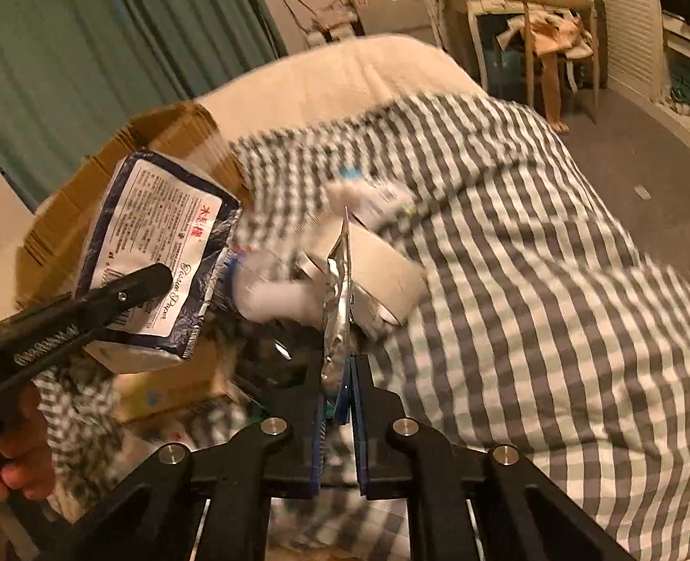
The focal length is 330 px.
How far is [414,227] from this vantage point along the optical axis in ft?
0.92

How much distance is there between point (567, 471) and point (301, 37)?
243.4 centimetres

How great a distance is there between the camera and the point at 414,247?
0.27 metres

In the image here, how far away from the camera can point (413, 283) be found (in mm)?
198

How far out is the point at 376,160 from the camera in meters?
0.35

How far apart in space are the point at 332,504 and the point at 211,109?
0.67 m

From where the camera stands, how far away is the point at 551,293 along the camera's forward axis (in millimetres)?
169

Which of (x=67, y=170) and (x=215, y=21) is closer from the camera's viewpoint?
(x=67, y=170)

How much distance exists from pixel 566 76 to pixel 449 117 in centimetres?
209.0

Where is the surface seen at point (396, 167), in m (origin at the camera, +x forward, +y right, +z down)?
(0.335, 0.055, -0.120)

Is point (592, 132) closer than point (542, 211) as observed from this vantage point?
No

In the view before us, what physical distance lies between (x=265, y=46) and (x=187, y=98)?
735mm

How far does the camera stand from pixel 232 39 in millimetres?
1757

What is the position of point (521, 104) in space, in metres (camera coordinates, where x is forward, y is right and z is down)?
(1.493, 1.021, -1.006)

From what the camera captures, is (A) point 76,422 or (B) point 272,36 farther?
(B) point 272,36

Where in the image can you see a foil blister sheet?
(338,314)

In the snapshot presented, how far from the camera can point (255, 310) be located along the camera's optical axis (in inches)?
9.67

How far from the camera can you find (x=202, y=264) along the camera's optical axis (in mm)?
188
